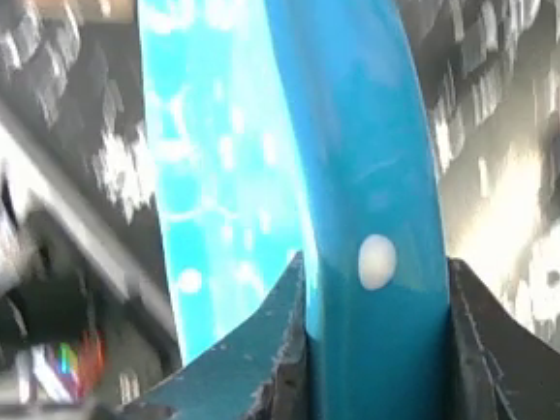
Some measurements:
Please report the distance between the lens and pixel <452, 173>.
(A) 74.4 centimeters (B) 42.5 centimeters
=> B
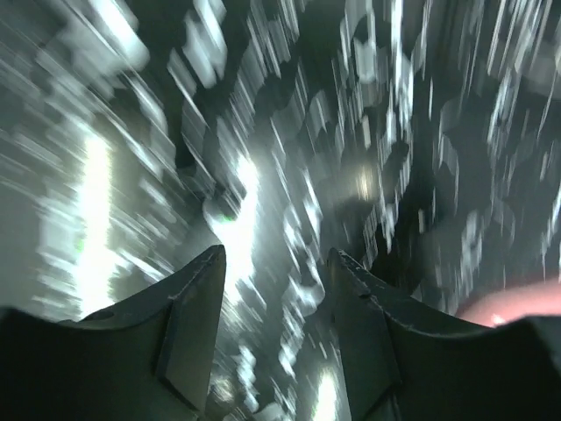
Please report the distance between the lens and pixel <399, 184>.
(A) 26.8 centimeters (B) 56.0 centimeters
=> A
